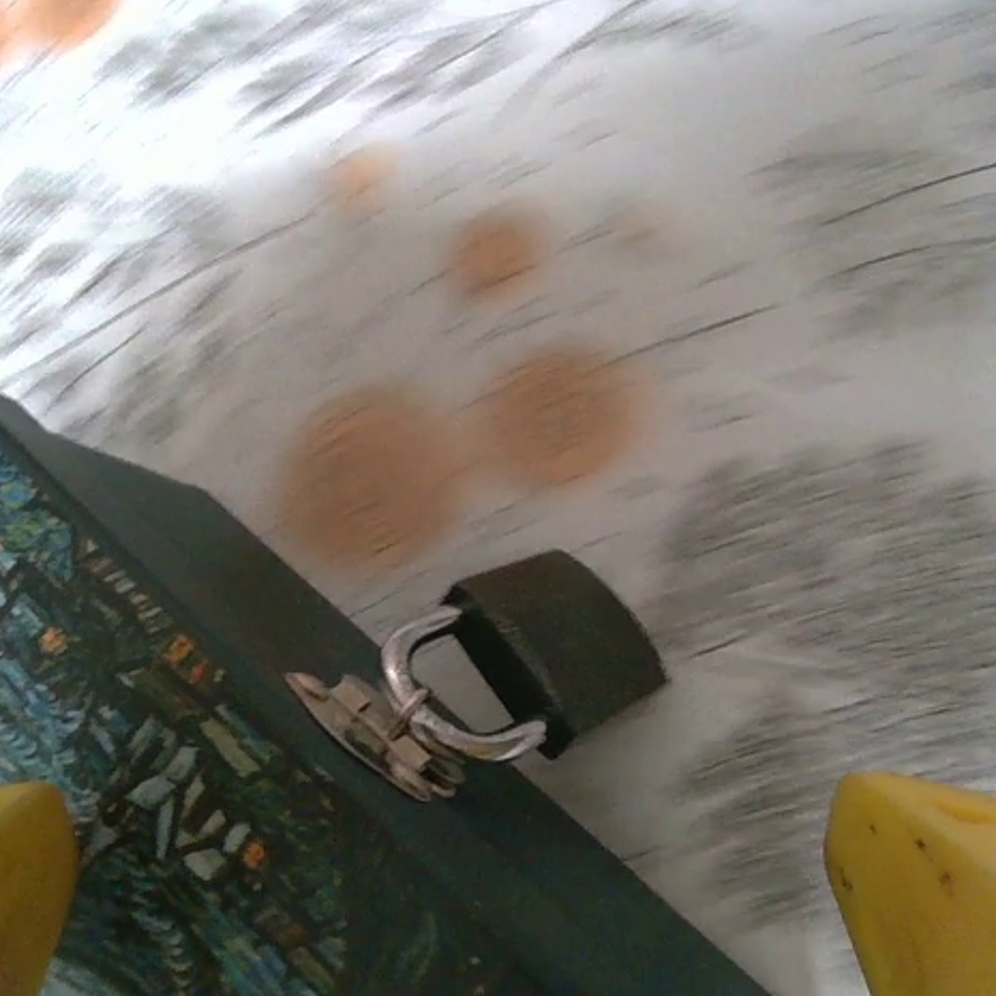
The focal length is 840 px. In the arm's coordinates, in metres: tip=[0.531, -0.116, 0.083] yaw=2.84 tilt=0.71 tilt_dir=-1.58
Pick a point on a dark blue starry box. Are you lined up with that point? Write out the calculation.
Dark blue starry box: at (5, 630)
Going straight down, the gripper lands at: (468, 808)
Gap right in the picture ≈ -0.054 m
Gap up in the picture ≈ 0.023 m
Picture right, in the arm's axes = (cos(yaw), sin(yaw)) = (cos(2.84), sin(2.84)) = (-0.955, 0.297)
Picture up, in the arm's axes = (-sin(yaw), cos(yaw)) = (-0.297, -0.955)
Move = gap right × picture right + gap up × picture up = -0.054 × (-0.955, 0.297) + 0.023 × (-0.297, -0.955) = (0.045, -0.038) m
Target = tip + move = (0.531, -0.116) + (0.045, -0.038) = (0.576, -0.154) m
Length of the move = √(0.045² + (-0.038)²) = 0.059 m
Lined up (within 0.02 m)? 0.059 ≥ 0.02, so no
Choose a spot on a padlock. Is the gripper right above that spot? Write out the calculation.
Padlock: at (557, 641)
Going straight down, the gripper lands at: (468, 808)
Gap right in the picture ≈ 0.008 m
Gap up in the picture ≈ 0.022 m
Picture right, in the arm's axes = (cos(yaw), sin(yaw)) = (cos(2.84), sin(2.84)) = (-0.955, 0.297)
Picture up, in the arm's axes = (-sin(yaw), cos(yaw)) = (-0.297, -0.955)
Move = gap right × picture right + gap up × picture up = 0.008 × (-0.955, 0.297) + 0.022 × (-0.297, -0.955) = (-0.014, -0.019) m
Target = tip + move = (0.531, -0.116) + (-0.014, -0.019) = (0.517, -0.135) m
Length of the move = √((-0.014)² + (-0.019)²) = 0.024 m
Lined up (within 0.02 m)? 0.024 ≥ 0.02, so no
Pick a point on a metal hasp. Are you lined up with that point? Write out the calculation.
Metal hasp: at (369, 727)
Going straight down, the gripper lands at: (468, 808)
Gap right in the picture ≈ -0.014 m
Gap up in the picture ≈ 0.010 m
Picture right, in the arm's axes = (cos(yaw), sin(yaw)) = (cos(2.84), sin(2.84)) = (-0.955, 0.297)
Picture up, in the arm's axes = (-sin(yaw), cos(yaw)) = (-0.297, -0.955)
Move = gap right × picture right + gap up × picture up = -0.014 × (-0.955, 0.297) + 0.010 × (-0.297, -0.955) = (0.010, -0.014) m
Target = tip + move = (0.531, -0.116) + (0.010, -0.014) = (0.541, -0.130) m
Length of the move = √(0.010² + (-0.014)²) = 0.017 m
Lined up (within 0.02 m)? 0.017 < 0.02, so yes
